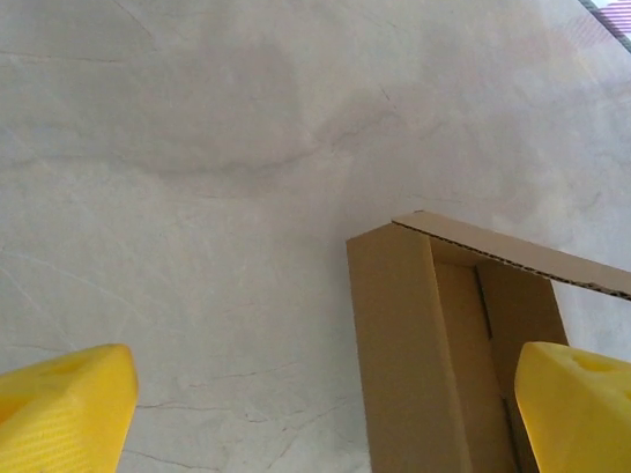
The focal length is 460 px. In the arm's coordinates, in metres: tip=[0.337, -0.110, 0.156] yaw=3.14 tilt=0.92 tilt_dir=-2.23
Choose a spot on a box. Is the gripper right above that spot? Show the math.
Box: at (450, 294)
Spot straight below the gripper: (126, 334)
Error right in the image ≈ 0.212 m
Error up in the image ≈ 0.017 m
Image right, in the arm's axes = (cos(yaw), sin(yaw)) = (cos(3.14), sin(3.14)) = (-1.000, 0.002)
Image up, in the arm's axes = (-sin(yaw), cos(yaw)) = (-0.002, -1.000)
Move = error right × image right + error up × image up = 0.212 × (-1.000, 0.002) + 0.017 × (-0.002, -1.000) = (-0.212, -0.017) m
New position = tip + move = (0.337, -0.110) + (-0.212, -0.017) = (0.125, -0.127) m
Length of the move = √((-0.212)² + (-0.017)²) = 0.213 m
Lined up (within 0.02 m)? 0.213 ≥ 0.02, so no
